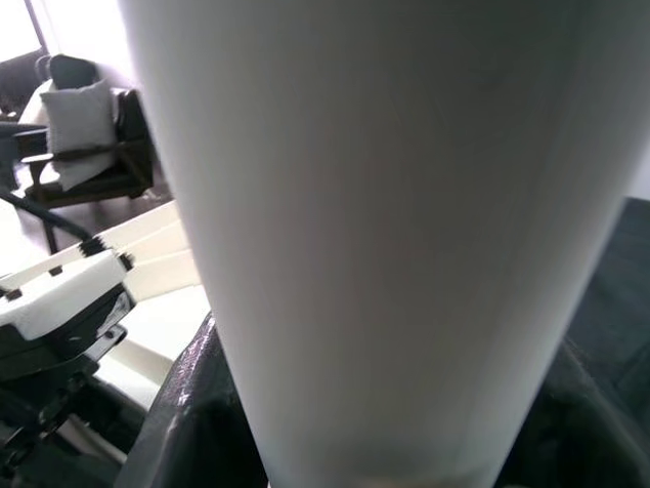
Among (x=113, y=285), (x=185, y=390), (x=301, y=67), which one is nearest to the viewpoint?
(x=301, y=67)

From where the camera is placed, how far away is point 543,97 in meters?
0.04

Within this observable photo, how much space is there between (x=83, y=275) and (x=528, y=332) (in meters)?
0.14

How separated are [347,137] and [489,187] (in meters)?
0.02

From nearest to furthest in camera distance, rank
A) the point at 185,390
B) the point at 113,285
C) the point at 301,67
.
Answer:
the point at 301,67 < the point at 185,390 < the point at 113,285

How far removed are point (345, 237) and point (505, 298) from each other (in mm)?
22

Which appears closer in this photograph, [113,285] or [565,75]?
[565,75]

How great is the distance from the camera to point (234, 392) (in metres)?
0.06

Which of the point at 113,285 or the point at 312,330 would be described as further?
the point at 113,285

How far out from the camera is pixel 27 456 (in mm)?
147

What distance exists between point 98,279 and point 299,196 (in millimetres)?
128

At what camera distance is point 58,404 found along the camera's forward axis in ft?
0.48

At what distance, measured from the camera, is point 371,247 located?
4.6 centimetres

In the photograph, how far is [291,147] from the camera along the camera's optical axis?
0.04 meters

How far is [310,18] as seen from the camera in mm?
36

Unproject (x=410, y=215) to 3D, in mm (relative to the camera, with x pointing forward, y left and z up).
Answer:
(44, -9, 3)

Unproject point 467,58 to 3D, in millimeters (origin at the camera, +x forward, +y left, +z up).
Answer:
(37, -13, 17)

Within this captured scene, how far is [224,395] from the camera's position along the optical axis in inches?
2.40

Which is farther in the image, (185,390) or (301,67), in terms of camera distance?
(185,390)

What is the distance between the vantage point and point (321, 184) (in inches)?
1.68

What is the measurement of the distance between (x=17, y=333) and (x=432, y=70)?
0.14 m

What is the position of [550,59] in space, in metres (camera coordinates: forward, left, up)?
(0.038, -0.021, 0.017)
